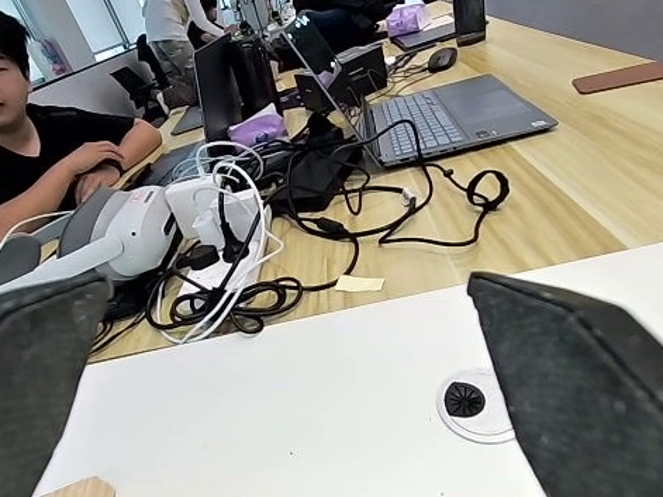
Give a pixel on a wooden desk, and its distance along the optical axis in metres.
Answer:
(627,164), 0.522 metres

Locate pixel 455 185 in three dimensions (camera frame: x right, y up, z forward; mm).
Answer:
(153, 79, 556)

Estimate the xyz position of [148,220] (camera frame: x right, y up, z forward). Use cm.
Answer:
(-22.3, 3.4, 50.1)

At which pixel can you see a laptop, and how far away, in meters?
(458, 118), 0.738 meters

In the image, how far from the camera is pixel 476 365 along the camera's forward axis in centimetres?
33.1

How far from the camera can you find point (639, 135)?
22.29 inches

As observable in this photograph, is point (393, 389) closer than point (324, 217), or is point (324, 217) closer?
point (393, 389)

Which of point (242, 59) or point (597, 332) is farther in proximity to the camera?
point (242, 59)

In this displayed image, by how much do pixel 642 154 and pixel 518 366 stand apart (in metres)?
0.564

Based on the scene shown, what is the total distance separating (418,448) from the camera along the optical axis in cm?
28.5

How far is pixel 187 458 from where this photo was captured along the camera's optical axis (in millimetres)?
316

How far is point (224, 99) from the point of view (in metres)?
0.910

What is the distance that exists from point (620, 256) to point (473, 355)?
162 millimetres

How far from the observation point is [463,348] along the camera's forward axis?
346mm

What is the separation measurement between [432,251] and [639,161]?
10.28 inches

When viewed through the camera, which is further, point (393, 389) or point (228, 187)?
point (228, 187)

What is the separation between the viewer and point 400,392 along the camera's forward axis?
32.4 cm

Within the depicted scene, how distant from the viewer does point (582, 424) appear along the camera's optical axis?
0.220 feet

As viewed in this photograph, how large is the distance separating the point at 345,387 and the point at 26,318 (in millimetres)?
298
